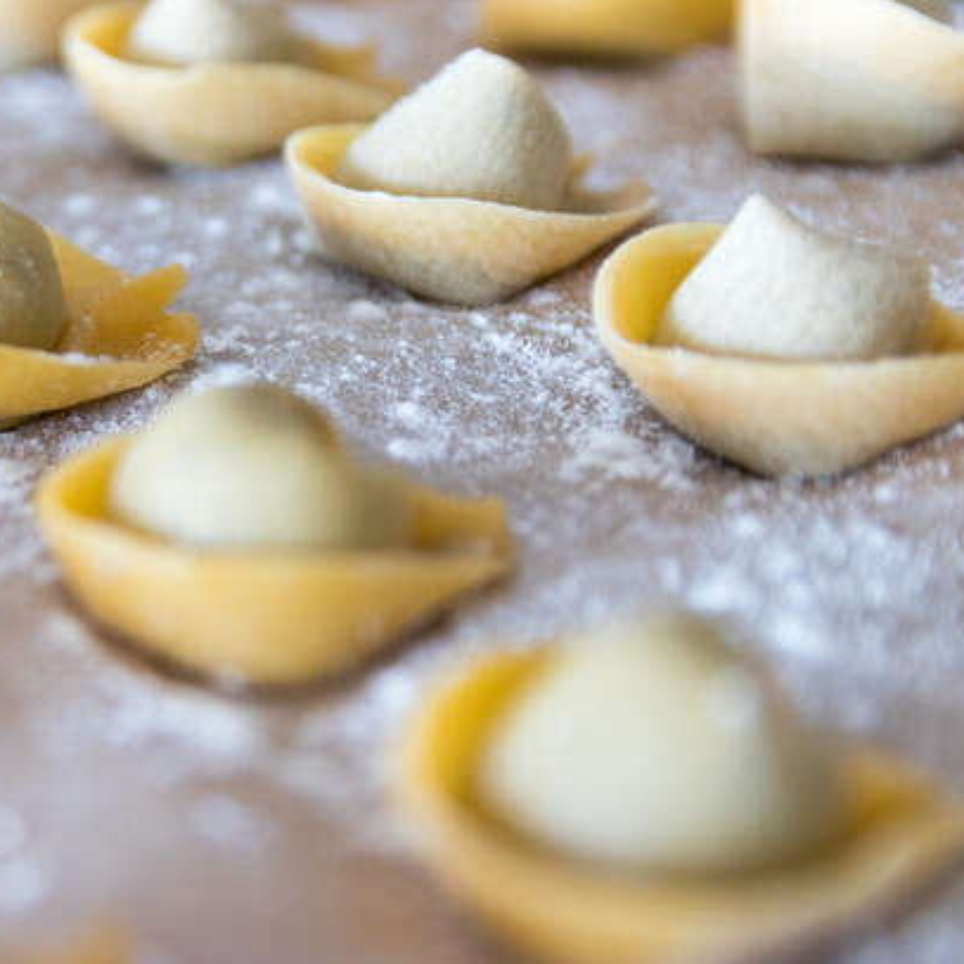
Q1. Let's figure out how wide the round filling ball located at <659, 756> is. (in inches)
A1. Maybe 1.0 in.

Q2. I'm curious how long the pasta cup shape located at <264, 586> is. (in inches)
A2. My estimate is 1.4 in.

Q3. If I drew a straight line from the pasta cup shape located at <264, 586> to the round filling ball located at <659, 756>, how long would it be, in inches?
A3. 1.5 in

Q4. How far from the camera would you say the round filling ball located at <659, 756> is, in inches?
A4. It's roughly 7.8 in from the lens.

